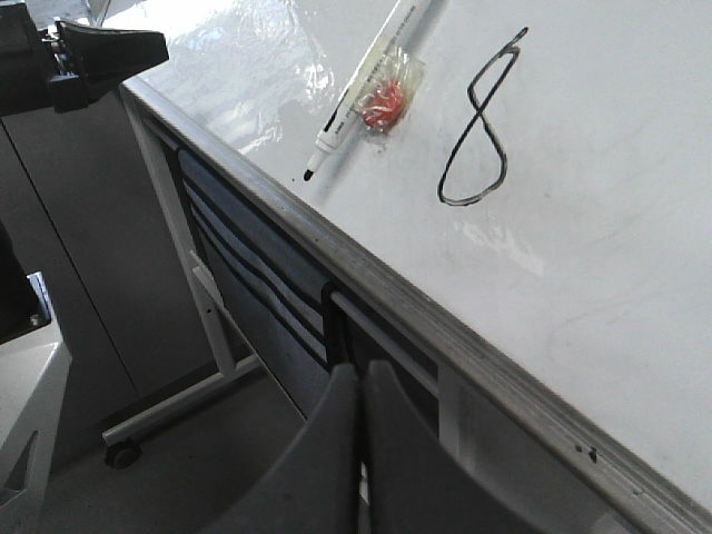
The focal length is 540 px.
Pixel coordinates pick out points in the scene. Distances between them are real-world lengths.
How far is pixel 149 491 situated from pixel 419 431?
1.34 m

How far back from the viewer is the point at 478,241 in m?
0.26

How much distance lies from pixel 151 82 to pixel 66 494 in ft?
3.51

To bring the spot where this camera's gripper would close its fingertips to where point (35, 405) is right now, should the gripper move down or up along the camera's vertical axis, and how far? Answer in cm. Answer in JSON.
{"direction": "down", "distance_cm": 8.2}

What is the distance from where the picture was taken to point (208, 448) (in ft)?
4.19

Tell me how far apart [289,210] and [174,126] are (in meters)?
0.23

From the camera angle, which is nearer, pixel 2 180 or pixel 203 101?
pixel 203 101

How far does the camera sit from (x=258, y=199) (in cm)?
39.9

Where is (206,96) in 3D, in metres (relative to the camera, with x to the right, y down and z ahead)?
(-0.142, -0.147, 0.504)

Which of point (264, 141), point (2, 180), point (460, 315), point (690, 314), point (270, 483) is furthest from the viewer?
point (2, 180)

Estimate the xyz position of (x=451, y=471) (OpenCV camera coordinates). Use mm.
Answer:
(12, 29, 73)

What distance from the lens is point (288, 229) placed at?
0.37 metres

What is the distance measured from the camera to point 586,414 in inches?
8.29

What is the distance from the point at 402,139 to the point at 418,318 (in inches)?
4.16

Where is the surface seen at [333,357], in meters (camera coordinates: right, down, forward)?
(-0.021, 0.079, 0.418)

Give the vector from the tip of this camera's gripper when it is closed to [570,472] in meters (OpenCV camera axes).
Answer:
(0.078, 0.050, 0.089)

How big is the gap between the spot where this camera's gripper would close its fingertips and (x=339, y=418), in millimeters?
31

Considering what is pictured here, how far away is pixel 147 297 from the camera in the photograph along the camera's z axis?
3.652ft

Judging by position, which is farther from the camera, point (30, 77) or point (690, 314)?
point (30, 77)

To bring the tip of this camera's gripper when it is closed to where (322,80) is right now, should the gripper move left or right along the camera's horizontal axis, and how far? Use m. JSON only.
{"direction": "left", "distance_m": 0.027}

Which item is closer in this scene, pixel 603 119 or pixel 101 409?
pixel 603 119

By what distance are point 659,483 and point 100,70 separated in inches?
15.93

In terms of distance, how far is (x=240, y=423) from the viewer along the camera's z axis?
1309 mm

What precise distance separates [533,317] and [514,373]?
25 millimetres

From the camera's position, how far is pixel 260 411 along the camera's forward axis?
132.5 cm

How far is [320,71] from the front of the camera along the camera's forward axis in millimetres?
378

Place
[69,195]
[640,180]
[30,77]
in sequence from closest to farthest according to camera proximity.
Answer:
[640,180] → [30,77] → [69,195]
